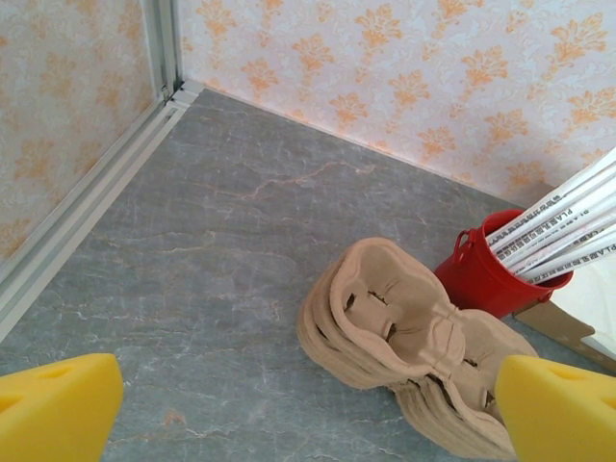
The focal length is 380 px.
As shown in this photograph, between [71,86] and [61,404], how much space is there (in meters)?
0.464

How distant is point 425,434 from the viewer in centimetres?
32.6

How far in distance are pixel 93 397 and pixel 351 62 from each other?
520 mm

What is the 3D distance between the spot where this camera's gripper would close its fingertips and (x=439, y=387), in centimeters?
24.6

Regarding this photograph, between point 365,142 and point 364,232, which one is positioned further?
point 365,142

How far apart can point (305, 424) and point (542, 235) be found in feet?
0.996

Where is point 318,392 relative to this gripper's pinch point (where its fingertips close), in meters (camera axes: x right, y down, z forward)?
(0.013, 0.124, 0.280)

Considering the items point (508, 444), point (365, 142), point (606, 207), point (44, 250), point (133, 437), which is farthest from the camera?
point (365, 142)

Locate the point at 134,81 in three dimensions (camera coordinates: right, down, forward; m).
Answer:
(-0.244, -0.218, 0.543)

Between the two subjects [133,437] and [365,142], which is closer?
[133,437]

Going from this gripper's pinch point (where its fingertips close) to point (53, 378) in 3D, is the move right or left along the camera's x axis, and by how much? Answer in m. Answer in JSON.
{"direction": "left", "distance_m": 0.052}

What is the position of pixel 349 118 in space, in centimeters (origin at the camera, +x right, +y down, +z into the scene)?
(7.2, -17.4, 58.3)

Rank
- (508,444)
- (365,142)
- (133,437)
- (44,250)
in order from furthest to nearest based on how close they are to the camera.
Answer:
(365,142), (44,250), (133,437), (508,444)

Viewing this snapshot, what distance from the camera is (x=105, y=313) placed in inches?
14.72

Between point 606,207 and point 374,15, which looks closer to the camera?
point 606,207

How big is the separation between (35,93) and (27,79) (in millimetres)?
18

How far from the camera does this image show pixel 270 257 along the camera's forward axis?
44.5cm

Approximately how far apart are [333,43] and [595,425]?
20.60 inches

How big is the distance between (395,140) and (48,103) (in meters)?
0.457

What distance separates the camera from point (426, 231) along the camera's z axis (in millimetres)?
515

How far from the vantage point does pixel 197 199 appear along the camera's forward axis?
1.540 ft

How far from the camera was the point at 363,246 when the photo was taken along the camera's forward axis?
32.2cm

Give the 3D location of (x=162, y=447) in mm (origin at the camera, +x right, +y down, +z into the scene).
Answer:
(-122, 185, 323)

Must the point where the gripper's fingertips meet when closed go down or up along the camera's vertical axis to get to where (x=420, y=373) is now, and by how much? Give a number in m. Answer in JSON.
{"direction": "down", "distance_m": 0.071}

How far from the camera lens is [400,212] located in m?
0.525

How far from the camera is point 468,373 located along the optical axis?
345 millimetres

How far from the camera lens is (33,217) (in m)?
0.442
